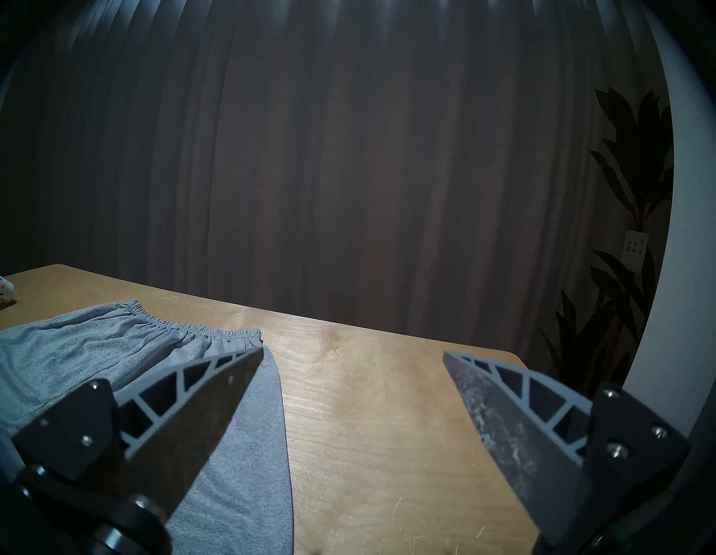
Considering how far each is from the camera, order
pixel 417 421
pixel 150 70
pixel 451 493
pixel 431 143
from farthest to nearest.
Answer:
pixel 150 70
pixel 431 143
pixel 417 421
pixel 451 493

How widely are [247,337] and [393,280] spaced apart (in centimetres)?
81.3

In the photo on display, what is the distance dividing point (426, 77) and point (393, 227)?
0.59 metres

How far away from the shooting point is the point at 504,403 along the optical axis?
71 millimetres

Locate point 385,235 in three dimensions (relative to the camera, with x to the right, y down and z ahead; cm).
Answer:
(13.0, -16.8, 111.1)

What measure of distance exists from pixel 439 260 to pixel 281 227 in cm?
68.2

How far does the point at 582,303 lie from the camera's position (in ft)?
3.32

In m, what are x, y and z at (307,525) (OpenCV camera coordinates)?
(-0.033, 0.177, 0.167)

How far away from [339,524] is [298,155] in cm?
117.8

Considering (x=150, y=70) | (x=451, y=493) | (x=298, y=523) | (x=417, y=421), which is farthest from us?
(x=150, y=70)

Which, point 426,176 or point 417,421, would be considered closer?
point 417,421

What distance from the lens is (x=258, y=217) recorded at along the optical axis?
3.857ft

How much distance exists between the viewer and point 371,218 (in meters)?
1.11

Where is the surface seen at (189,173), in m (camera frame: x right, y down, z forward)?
(-0.741, -0.467, 1.147)

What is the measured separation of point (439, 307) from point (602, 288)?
572mm

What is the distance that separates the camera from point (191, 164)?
113.7cm

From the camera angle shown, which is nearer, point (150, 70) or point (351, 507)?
point (351, 507)

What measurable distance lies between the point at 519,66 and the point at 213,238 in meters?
1.47

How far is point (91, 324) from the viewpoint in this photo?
0.36 metres

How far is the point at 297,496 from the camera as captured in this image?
0.625 feet

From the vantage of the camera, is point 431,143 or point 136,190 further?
point 136,190

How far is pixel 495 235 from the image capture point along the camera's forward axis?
3.329 feet

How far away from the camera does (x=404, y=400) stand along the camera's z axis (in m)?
0.33
